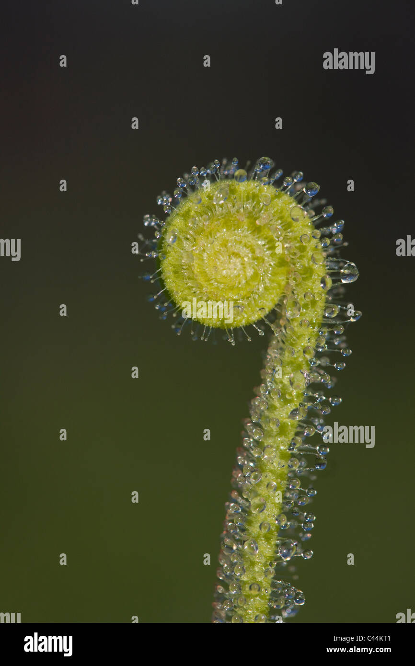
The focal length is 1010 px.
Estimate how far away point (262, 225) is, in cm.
4.5
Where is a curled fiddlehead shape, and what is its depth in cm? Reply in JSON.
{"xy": [306, 317], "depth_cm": 4.4}
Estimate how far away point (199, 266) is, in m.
0.045
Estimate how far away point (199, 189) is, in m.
0.046
